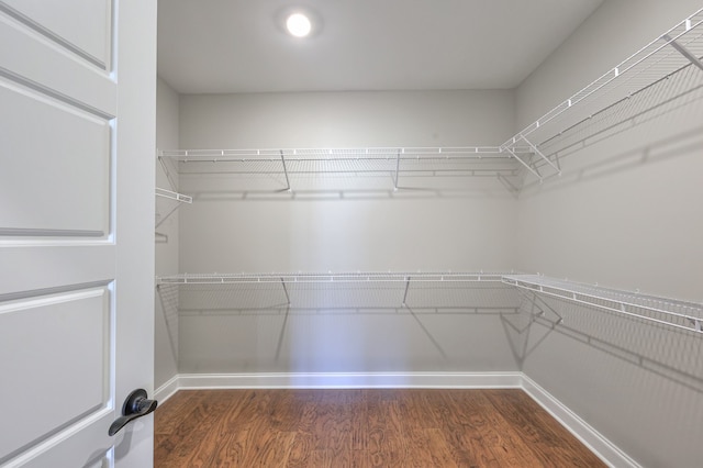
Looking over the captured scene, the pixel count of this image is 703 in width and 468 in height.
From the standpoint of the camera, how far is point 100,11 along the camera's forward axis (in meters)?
0.62

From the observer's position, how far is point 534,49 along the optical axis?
1.96 m

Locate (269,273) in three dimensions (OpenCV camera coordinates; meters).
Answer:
(-0.64, 0.31, 2.43)

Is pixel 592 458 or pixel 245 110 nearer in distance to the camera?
pixel 592 458

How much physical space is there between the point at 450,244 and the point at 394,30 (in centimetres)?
151

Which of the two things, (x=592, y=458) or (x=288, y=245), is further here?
(x=288, y=245)

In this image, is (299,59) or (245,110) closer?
(299,59)

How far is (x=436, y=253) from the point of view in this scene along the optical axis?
7.97ft

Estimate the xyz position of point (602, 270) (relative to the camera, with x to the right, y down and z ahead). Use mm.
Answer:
(1312, 192, 1617)

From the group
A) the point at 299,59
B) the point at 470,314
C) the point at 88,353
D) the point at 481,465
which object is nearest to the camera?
the point at 88,353

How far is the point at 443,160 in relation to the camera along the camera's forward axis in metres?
2.42

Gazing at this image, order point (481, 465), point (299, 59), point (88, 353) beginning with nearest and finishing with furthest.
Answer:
point (88, 353), point (481, 465), point (299, 59)

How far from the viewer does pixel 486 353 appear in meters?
2.41

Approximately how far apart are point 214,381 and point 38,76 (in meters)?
2.42

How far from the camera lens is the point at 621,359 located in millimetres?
1520

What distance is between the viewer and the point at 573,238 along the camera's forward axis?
182cm

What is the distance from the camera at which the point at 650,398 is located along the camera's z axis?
4.49 feet

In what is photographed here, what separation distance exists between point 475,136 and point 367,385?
2.10 metres

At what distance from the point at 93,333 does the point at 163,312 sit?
1.91 metres

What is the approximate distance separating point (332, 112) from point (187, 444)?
2.38 m

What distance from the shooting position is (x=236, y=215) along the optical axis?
8.01 ft

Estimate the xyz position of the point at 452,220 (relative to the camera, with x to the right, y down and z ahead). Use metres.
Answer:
(0.79, -0.11, 2.43)

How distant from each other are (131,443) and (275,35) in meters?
1.97
